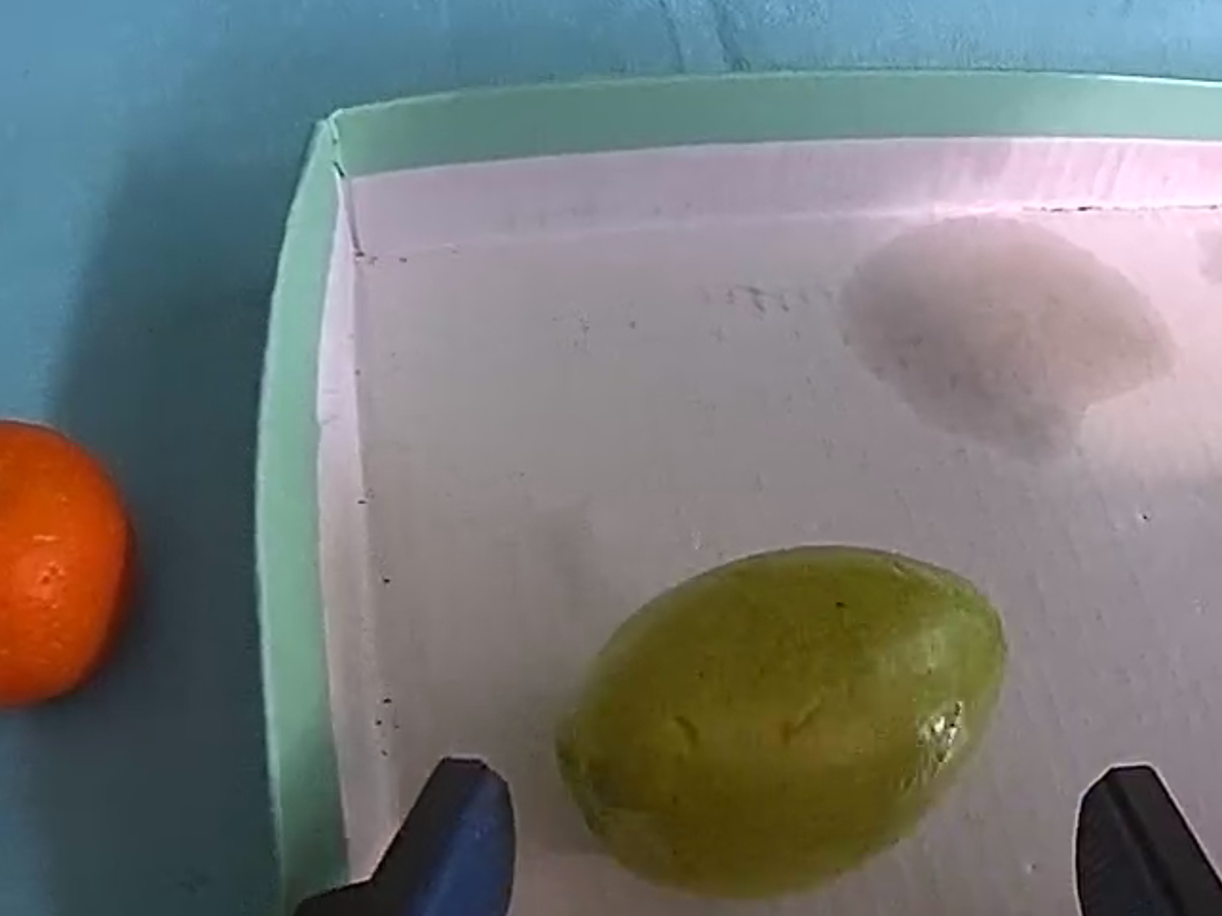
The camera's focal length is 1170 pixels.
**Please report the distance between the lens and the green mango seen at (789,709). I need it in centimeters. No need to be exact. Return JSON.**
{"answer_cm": 12}

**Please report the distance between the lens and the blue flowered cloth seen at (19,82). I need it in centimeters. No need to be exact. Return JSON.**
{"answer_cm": 19}

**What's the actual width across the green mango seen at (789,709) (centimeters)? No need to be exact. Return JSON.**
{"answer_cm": 4}

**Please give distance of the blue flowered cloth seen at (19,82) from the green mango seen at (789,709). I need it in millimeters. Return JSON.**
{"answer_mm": 201}

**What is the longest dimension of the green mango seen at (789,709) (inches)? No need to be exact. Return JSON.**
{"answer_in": 2}

